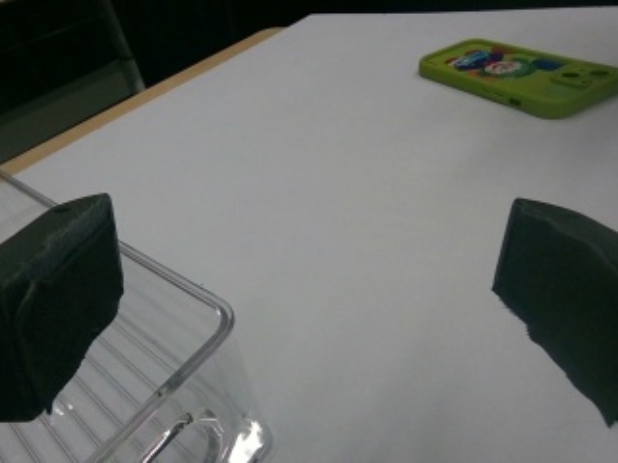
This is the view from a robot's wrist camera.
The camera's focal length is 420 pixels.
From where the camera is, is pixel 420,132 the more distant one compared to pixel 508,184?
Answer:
Yes.
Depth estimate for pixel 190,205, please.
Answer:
29.6cm.
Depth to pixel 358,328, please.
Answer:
19.6cm.
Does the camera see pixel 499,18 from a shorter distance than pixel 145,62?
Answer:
Yes.
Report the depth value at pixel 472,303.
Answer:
20.0cm.
